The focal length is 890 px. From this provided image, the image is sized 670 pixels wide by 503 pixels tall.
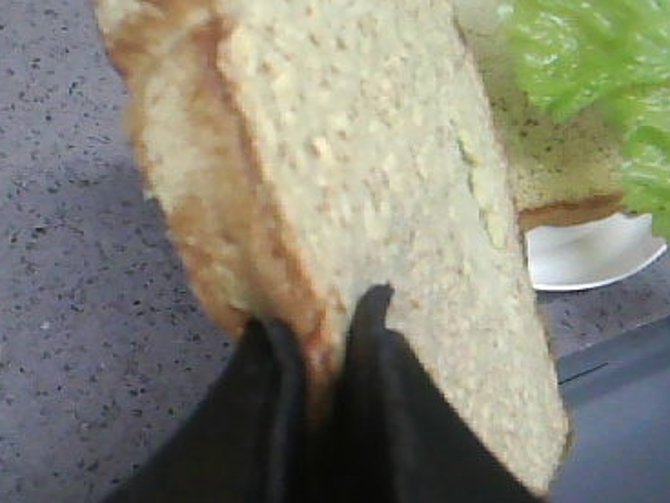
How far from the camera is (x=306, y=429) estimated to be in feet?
0.37

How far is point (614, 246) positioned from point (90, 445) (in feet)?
0.70

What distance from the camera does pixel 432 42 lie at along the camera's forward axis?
173mm

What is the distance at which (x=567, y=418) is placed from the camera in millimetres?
204

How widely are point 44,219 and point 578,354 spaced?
8.00 inches

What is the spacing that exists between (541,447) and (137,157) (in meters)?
0.11

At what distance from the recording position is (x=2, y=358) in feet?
0.90

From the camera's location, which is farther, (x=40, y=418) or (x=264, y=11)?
(x=40, y=418)

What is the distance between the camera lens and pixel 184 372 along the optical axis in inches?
11.42

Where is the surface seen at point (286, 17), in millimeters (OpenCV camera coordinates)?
(-7, -33, 124)

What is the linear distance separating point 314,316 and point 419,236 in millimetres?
40

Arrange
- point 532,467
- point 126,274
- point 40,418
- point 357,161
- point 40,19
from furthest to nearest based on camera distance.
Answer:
point 40,19 > point 126,274 > point 40,418 > point 532,467 > point 357,161

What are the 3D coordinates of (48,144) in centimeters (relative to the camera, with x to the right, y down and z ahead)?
(-9.9, -3.7, 30.7)

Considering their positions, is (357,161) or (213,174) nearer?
(213,174)

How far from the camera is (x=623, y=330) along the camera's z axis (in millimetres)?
355

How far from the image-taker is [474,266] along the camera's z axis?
169mm

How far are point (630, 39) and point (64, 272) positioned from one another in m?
0.19

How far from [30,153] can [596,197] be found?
21.4 centimetres

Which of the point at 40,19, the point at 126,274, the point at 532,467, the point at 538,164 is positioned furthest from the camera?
the point at 538,164

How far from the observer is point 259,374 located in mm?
106

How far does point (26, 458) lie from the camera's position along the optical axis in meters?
0.26

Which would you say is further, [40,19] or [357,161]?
[40,19]

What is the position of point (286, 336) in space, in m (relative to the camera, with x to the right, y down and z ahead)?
(-0.006, 0.011, 0.113)
